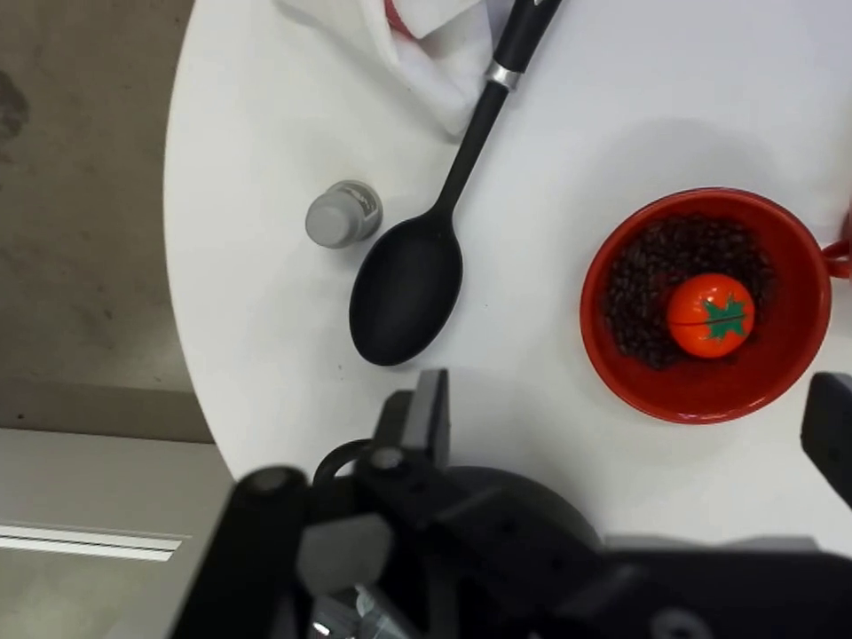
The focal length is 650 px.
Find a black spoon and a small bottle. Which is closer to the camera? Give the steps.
Black spoon: pixel (408, 280), depth ≈ 47.4 cm
Small bottle: pixel (345, 211), depth ≈ 43.0 cm
Compare the depths: 43.0 < 47.4
Closer to the camera: small bottle
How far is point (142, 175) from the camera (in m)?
1.262
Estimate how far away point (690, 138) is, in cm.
45.7
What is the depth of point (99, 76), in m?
1.213
